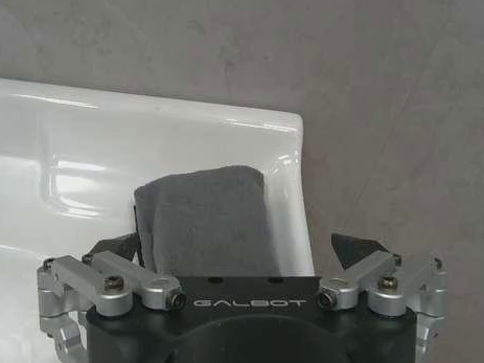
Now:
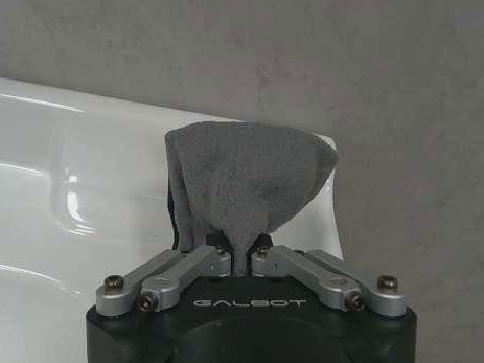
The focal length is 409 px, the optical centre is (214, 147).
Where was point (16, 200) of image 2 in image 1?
[9, 188]
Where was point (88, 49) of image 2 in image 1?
[64, 45]
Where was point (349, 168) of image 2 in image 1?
[321, 143]
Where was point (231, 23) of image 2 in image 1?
[191, 11]
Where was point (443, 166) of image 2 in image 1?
[412, 136]
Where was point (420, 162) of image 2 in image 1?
[389, 133]
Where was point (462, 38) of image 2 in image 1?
[410, 10]
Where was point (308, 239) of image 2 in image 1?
[277, 208]
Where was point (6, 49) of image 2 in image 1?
out of view
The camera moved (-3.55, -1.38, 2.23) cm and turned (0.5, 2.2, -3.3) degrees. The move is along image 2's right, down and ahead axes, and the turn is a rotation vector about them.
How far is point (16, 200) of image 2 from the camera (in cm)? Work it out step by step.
Match in image 1: (9, 188)
Lens distortion: small
With the camera's turn undone = (9, 188) rotated by (-0.5, -2.2, 3.3) degrees = (-13, 180)
Disparity in x = -13 - 16 = -29 px
Pixels from centre = -13 - 214 = -227 px
Depth = (focal length * move right - pixels from centre * move ahead) / disparity = (409 * (-3.55) - (-227) * 2.23) / (-29) = (-1451.95 - (-506.21)) / (-29) = -945.74 / (-29) = 32.6 cm
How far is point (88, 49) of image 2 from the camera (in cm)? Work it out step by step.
Match in image 1: (64, 45)
Lens distortion: small
With the camera's turn undone = (64, 45) rotated by (-0.5, -2.2, 3.3) degrees = (52, 38)
Disparity in x = 52 - 88 = -36 px
Pixels from centre = 52 - 214 = -162 px
Depth = (focal length * move right - pixels from centre * move ahead) / disparity = (409 * (-3.55) - (-162) * 2.23) / (-36) = (-1451.95 - (-361.26)) / (-36) = -1090.69 / (-36) = 30.3 cm
